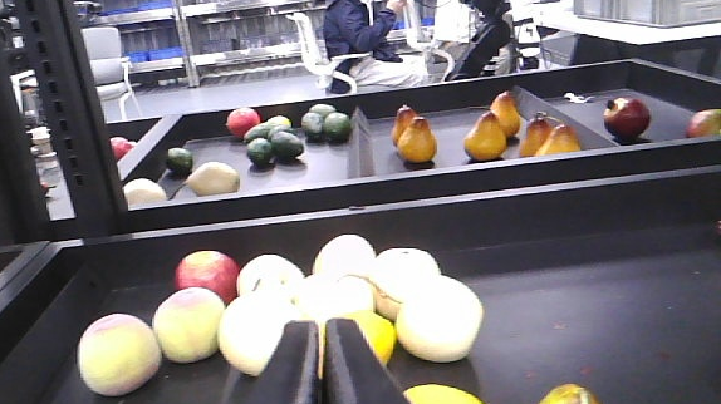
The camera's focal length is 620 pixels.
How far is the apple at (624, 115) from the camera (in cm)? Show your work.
True span ≈ 8.1 cm
Endpoints: (609, 101), (641, 132)
Apparent span = √((641 - 609)² + (132 - 101)²) = 45 px
Distance from the camera = focal length × true span / apparent span = 620 × 8.1 / 45 = 111.6 cm
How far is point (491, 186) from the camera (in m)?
0.916
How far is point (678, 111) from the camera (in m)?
1.311
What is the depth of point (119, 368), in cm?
59.5
